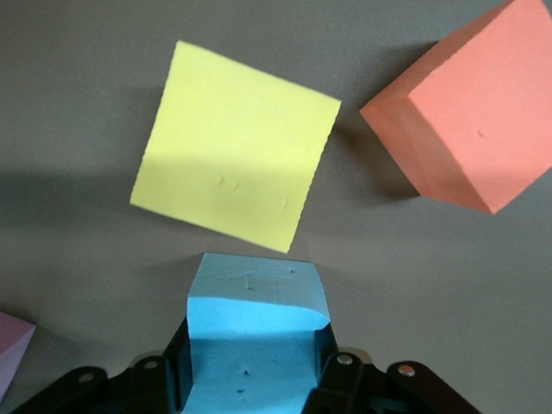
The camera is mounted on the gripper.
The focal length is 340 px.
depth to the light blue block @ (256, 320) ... 5 inches.
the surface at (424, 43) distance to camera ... 7 inches.
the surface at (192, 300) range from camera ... 5 inches.
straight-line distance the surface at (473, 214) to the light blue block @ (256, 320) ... 6 inches.
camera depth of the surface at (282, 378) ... 5 inches.
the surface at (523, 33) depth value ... 5 inches.
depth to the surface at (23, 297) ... 7 inches.
